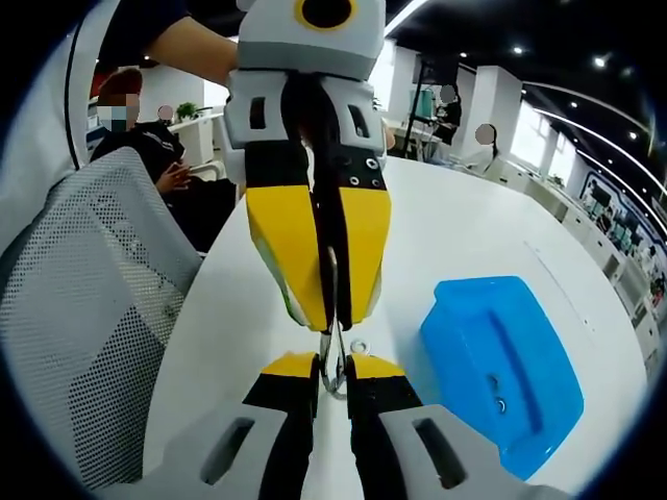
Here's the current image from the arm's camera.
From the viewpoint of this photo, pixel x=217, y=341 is 15.0cm away.
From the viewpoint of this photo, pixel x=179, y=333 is 14.5cm away.
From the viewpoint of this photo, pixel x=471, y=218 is 38.5cm away.
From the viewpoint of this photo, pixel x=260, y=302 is 18.7cm away.
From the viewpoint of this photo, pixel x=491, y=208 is 45.6cm away.
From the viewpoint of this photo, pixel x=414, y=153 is 207.8cm away.
